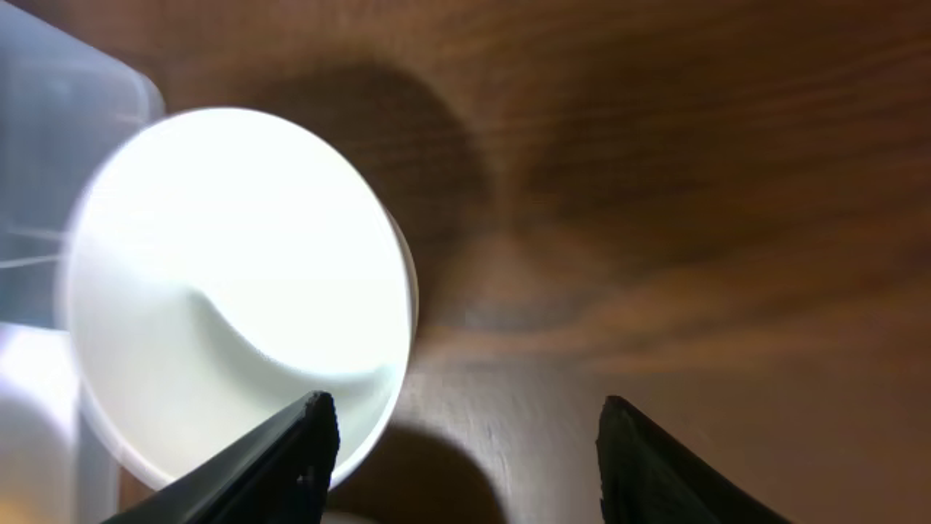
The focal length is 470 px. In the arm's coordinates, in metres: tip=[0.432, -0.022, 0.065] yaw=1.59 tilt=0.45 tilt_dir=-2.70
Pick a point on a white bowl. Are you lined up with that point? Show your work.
White bowl: at (237, 286)
Spot straight below the gripper: (503, 354)
Offset right in the image ≈ -0.107 m
Offset up in the image ≈ 0.022 m
Image right, in the arm's axes = (cos(yaw), sin(yaw)) = (cos(1.59), sin(1.59)) = (-0.019, 1.000)
Image up, in the arm's axes = (-sin(yaw), cos(yaw)) = (-1.000, -0.019)
Move = offset right × image right + offset up × image up = -0.107 × (-0.019, 1.000) + 0.022 × (-1.000, -0.019) = (-0.020, -0.107) m
New position = tip + move = (0.432, -0.022) + (-0.020, -0.107) = (0.412, -0.129) m
Distance to move = √((-0.020)² + (-0.107)²) = 0.109 m
Lined up (within 0.02 m)? 0.109 ≥ 0.02, so no
